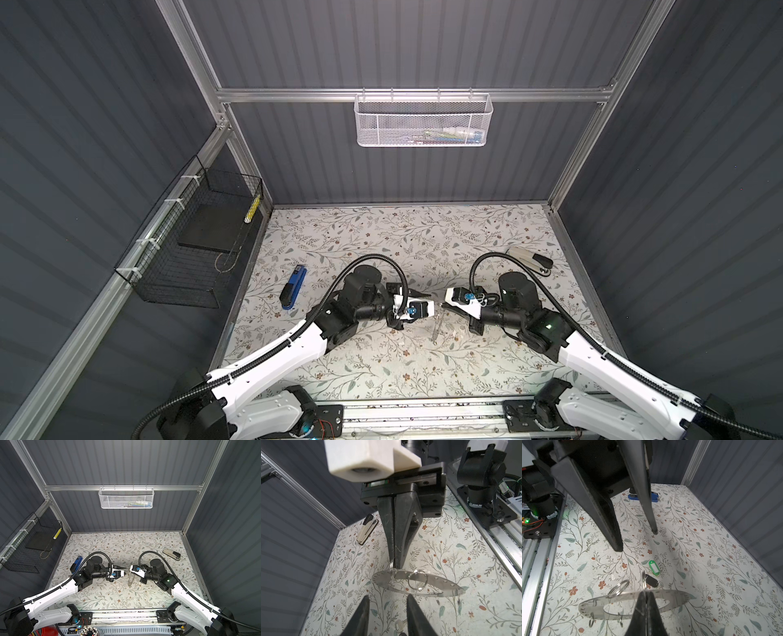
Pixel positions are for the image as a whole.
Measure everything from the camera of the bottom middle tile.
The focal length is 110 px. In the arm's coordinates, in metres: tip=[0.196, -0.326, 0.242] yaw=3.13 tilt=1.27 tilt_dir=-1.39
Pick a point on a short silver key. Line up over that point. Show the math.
Short silver key: pixel (399, 625)
Where the gripper would land: (442, 628)
Gap right in the picture ~ -0.101 m
Gap up in the picture ~ 0.013 m
Picture right, in the arm's axes = (cos(yaw), sin(yaw)) = (cos(3.13), sin(3.13)) = (-1.000, 0.012)
Picture up, in the arm's axes = (-sin(yaw), cos(yaw)) = (-0.012, -1.000)
Move = gap right * picture right + gap up * picture up = -0.101 * (-1.000, 0.012) + 0.013 * (-0.012, -1.000) = (0.101, -0.014) m
Target = tip + move = (0.196, -0.326) + (0.101, -0.014) = (0.297, -0.340) m
Distance to move = sqrt(0.101**2 + (-0.014)**2) = 0.102 m
Lined up before moving (within 0.02 m)? 0.102 >= 0.02, so no
